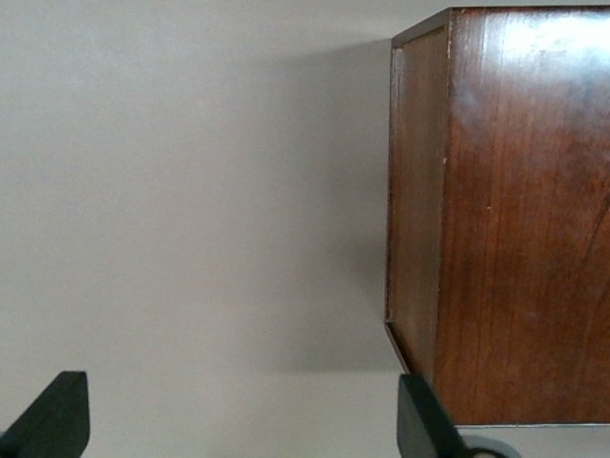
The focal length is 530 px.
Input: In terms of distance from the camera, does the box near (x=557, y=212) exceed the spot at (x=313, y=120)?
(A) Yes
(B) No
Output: B
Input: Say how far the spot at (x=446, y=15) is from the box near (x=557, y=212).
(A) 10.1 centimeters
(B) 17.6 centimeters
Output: B
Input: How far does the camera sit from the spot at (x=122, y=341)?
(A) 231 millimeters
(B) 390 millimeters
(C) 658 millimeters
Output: C
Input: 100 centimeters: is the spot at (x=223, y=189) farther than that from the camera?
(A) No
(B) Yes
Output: A
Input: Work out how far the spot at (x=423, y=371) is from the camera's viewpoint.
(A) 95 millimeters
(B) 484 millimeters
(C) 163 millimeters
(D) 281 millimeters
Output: B
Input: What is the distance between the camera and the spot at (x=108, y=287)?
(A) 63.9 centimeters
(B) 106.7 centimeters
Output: A
